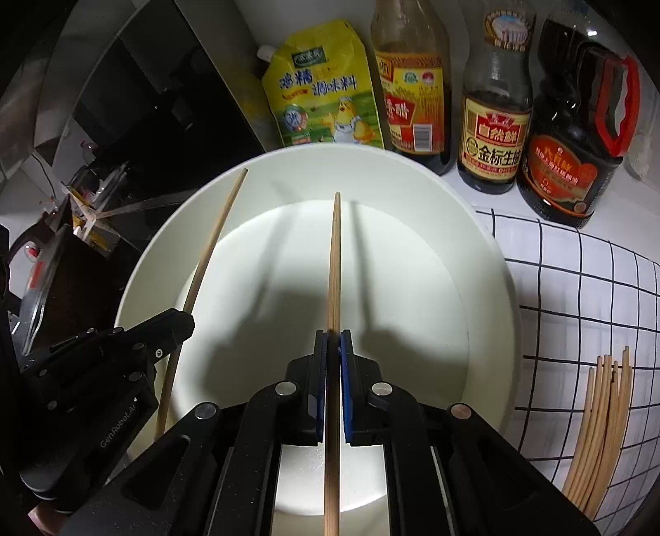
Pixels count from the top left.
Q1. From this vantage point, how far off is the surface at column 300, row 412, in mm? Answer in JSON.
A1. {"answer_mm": 69}

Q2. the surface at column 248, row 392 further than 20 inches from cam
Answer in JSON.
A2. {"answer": false}

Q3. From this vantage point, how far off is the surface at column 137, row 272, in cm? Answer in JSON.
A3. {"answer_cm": 18.6}

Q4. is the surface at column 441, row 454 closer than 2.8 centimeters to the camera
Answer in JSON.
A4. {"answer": false}

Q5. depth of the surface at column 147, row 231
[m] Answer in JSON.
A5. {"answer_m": 0.380}

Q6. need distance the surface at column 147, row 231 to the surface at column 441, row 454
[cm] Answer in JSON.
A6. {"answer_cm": 52.0}

